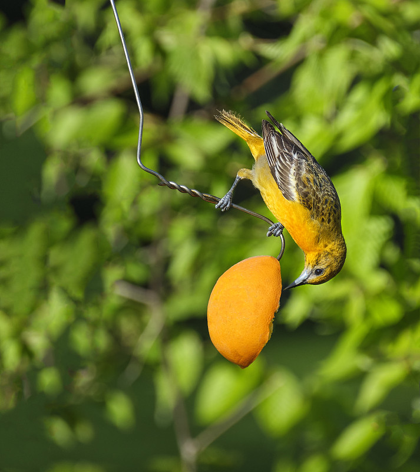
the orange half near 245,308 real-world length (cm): 7.8
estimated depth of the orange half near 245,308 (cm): 57.8
